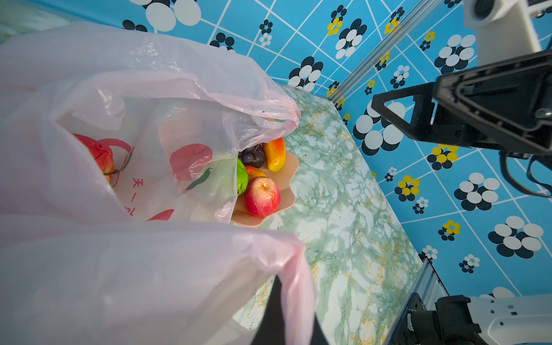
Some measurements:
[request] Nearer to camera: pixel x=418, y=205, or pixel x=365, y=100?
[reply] Looks like pixel x=418, y=205.
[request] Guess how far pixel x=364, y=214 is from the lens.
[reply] Maybe 0.609 m.
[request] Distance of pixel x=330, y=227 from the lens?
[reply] It's 0.479 m away.
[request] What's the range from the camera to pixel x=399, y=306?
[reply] The depth is 0.491 m.
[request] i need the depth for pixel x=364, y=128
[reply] It's 0.862 m away.
